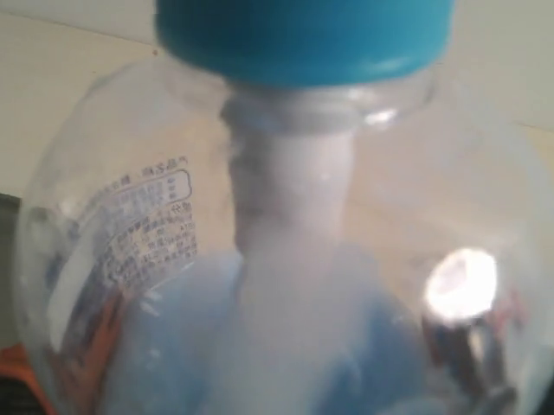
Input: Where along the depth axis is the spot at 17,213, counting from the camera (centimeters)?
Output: around 27.2 cm
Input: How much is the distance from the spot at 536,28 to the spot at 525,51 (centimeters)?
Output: around 2.1 cm
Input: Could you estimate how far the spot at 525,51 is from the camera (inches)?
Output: around 14.6 in
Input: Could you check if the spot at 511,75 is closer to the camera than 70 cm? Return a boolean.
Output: true
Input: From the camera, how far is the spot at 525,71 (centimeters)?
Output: around 38.1 cm
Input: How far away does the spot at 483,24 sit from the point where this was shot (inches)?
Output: around 14.4 in
